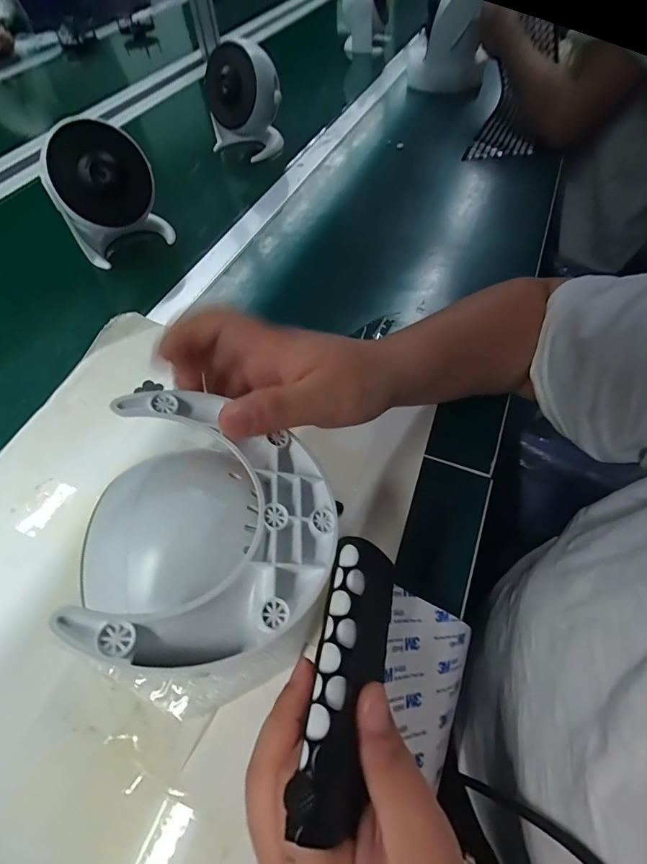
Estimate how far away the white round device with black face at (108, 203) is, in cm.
48.4
